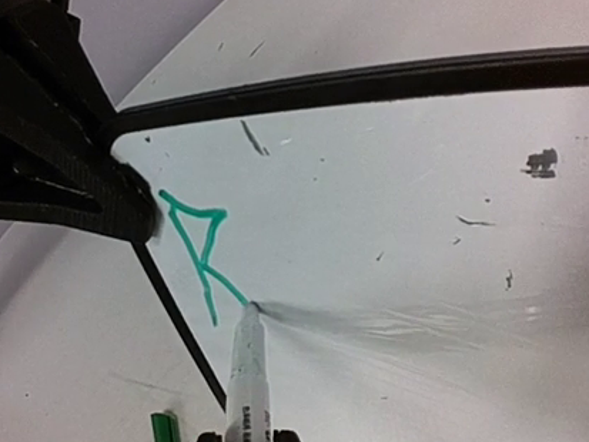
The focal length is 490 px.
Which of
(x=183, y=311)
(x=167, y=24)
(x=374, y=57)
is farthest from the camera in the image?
(x=167, y=24)

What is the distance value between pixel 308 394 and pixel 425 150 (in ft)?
0.334

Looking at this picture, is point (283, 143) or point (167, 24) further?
point (167, 24)

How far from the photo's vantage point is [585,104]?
0.236 ft

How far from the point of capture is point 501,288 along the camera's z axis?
0.336 feet

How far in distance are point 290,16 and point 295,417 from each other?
46.4 cm

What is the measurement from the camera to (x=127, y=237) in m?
0.139

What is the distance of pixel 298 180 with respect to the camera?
10.6 centimetres

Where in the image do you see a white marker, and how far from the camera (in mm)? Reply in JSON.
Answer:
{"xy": [248, 394], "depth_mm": 105}

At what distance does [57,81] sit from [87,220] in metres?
0.043

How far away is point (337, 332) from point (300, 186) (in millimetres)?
48

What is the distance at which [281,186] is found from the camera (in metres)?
0.109

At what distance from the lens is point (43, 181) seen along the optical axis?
14.5 cm

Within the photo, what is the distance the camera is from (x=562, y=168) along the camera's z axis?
0.262ft

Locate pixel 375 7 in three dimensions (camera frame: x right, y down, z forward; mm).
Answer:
(86, -214, 462)

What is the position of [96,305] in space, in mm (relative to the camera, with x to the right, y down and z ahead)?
(-171, 75, 399)

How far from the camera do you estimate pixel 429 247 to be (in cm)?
10.3

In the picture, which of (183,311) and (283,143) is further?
(183,311)
